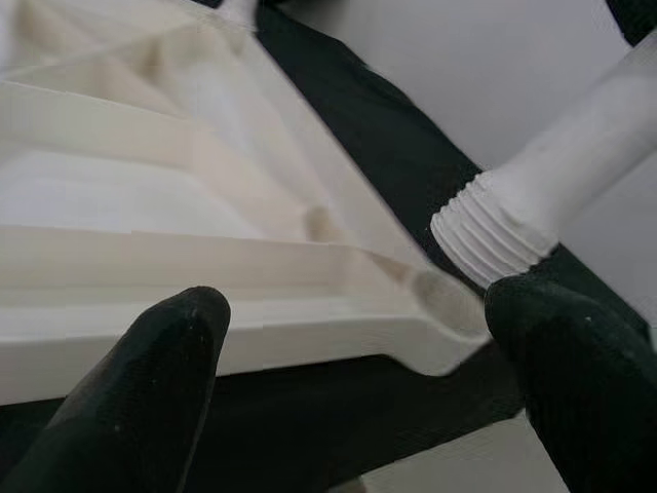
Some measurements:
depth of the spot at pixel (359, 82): 789 mm.
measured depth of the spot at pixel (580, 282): 482 mm.
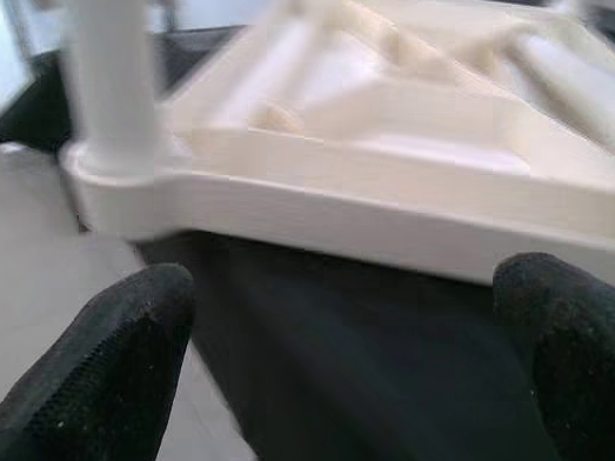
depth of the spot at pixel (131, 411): 71 mm.
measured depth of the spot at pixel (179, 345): 87 mm.
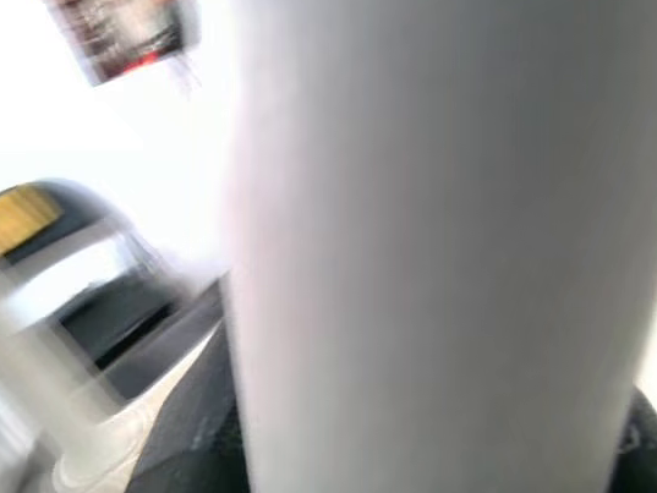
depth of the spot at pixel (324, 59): 44 mm.
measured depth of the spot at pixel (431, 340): 51 mm.
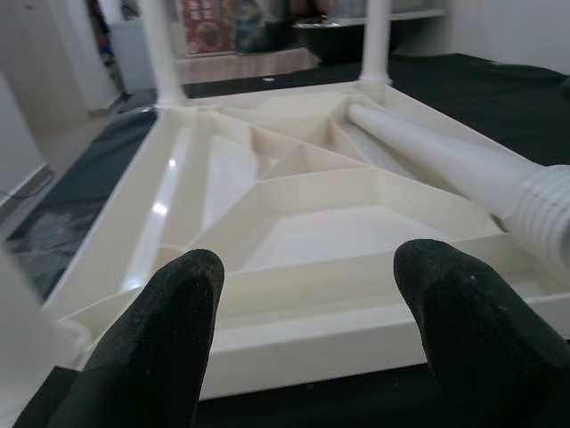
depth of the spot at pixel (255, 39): 1169 mm.
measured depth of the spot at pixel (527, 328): 62 mm.
